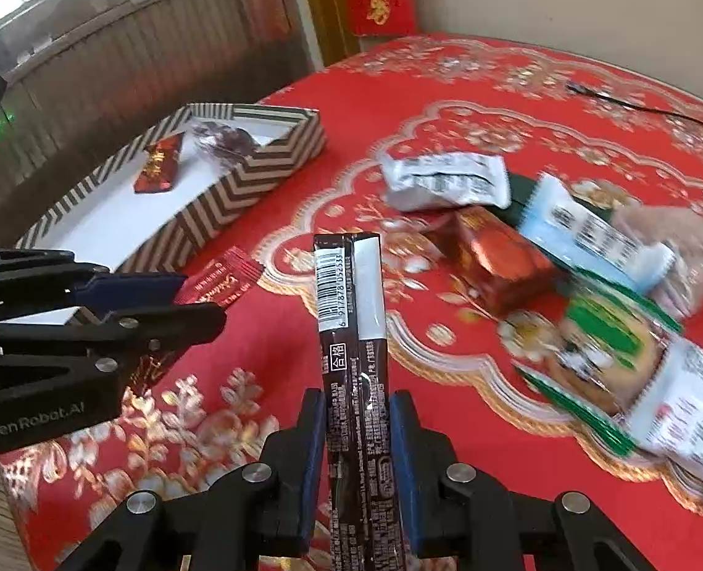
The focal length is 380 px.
### Would you say point column 434, row 515 or the long dark brown snack bar at column 356, row 390 is farther from the camera?
I'd go with the long dark brown snack bar at column 356, row 390.

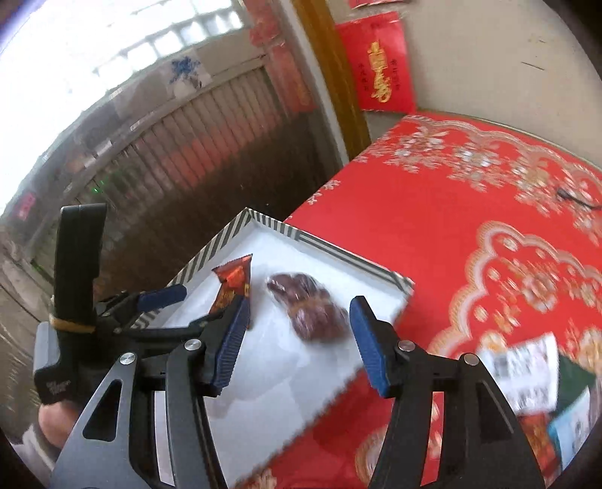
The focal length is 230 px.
### Would you say the striped-rim tray at column 331, row 252 or point column 239, row 89 is farther from the camera?
I'd go with point column 239, row 89.

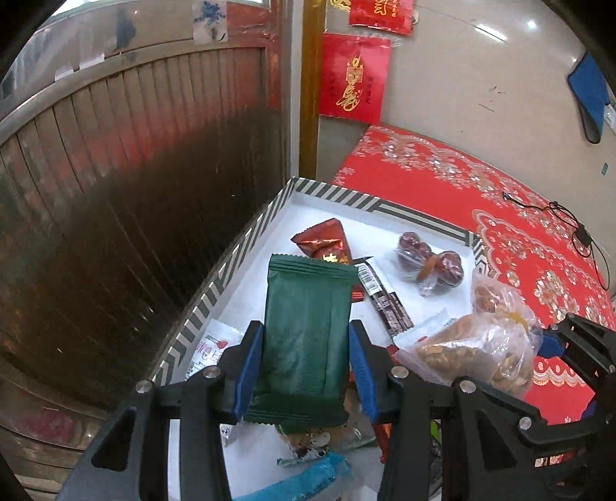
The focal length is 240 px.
### Would you say the green snack packet at column 308, row 328 or point column 236, row 143 is farther from the camera?
I'd go with point column 236, row 143.

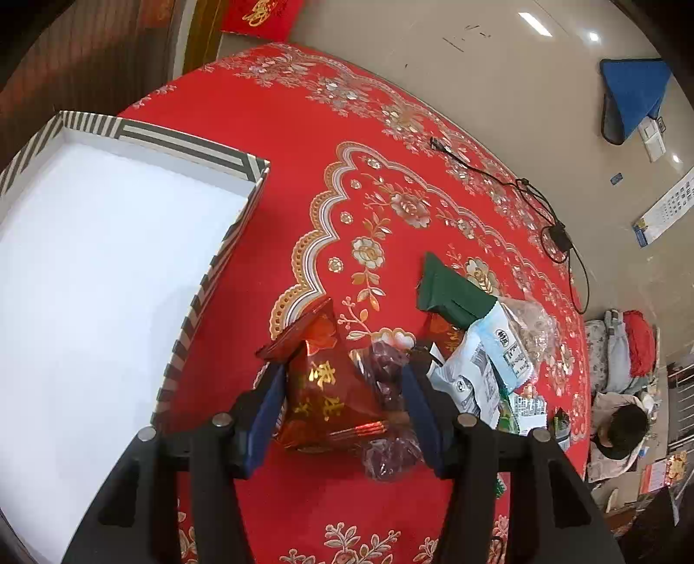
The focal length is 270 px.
### Would you say point column 349, row 394 or point column 243, row 117 is farther from the camera?
I'd go with point column 243, row 117.

